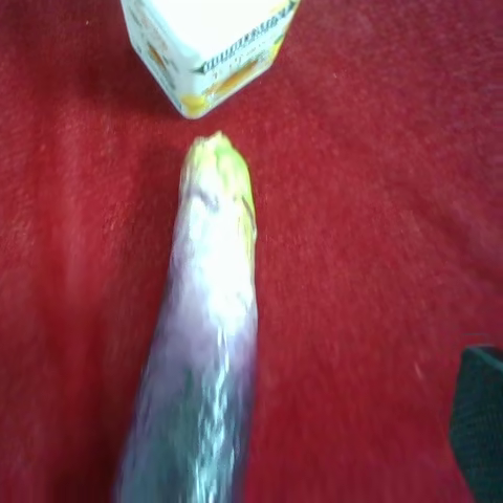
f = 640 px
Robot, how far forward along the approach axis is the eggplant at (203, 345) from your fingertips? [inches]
2.9 inches

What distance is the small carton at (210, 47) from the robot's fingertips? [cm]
9.5 centimetres

